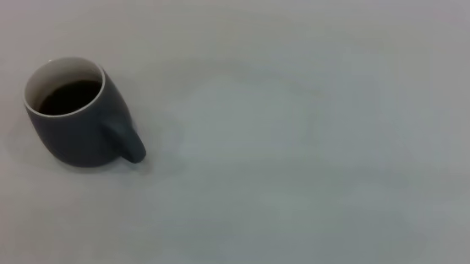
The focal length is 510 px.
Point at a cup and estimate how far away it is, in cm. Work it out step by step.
Location: (79, 136)
Endpoints: (52, 61), (104, 164)
Size in pixels = √((104 - 52)² + (164 - 61)²) = 115 px
Real size ≈ 11.3 cm
Distance = focal length × real size / size in pixels = 510 × 11.3 / 115 = 50.1 cm
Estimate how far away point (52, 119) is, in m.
0.485
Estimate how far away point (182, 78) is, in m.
0.614
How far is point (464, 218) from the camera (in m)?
0.522
